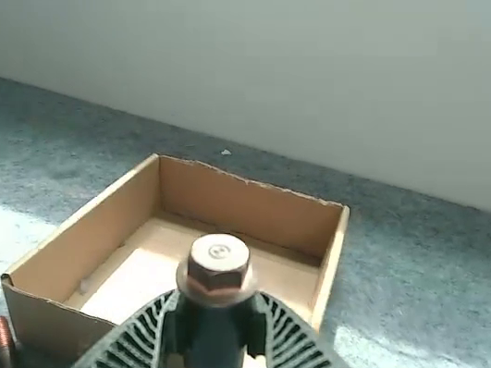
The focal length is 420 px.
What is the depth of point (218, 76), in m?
0.44
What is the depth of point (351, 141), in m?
0.43
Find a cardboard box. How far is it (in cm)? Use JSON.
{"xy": [110, 260], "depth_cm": 28.6}
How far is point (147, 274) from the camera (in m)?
0.28
